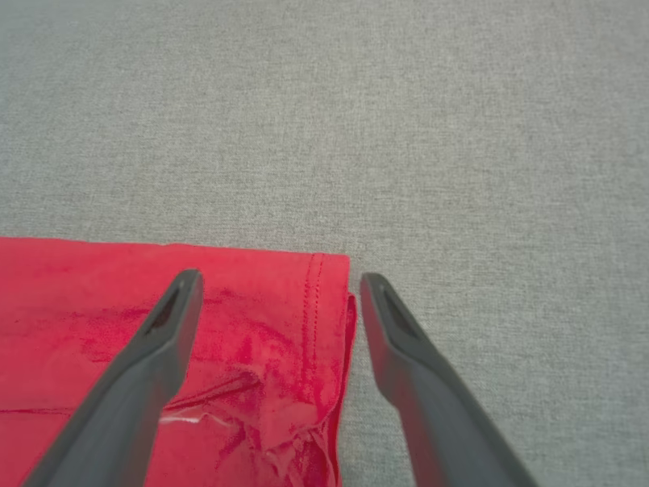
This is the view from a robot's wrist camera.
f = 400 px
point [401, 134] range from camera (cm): 21.8
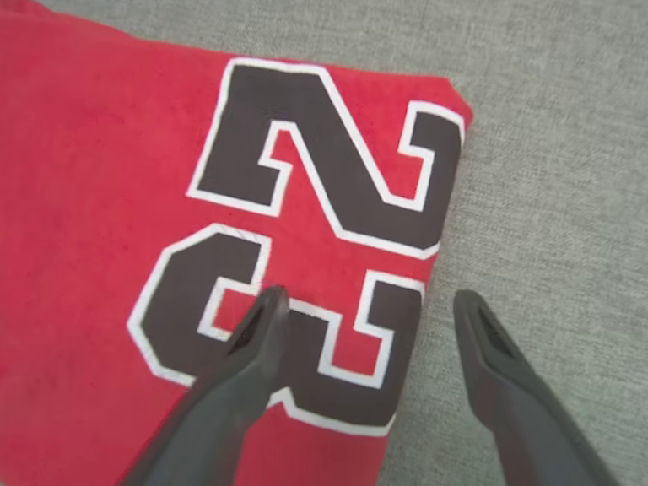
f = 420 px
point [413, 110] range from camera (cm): 10.9
